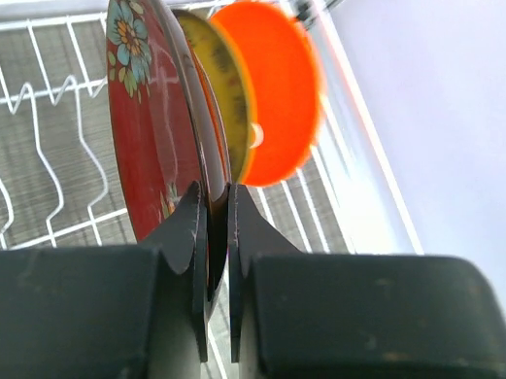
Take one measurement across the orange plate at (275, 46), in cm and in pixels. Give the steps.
Physical size ≈ 13.4 cm
Edges: (257, 2), (291, 175)
Size in the image = √((291 - 257)² + (175 - 2)²) = 176 px
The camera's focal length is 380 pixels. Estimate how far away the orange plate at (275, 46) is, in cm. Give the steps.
Depth = focal length × physical size / size in the image = 380 × 13.4 / 176 = 28.9 cm
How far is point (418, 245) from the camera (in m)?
0.459
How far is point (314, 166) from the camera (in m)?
0.422
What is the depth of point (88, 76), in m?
0.342
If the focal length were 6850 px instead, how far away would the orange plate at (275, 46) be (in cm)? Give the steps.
Depth = focal length × physical size / size in the image = 6850 × 13.4 / 176 = 521.5 cm
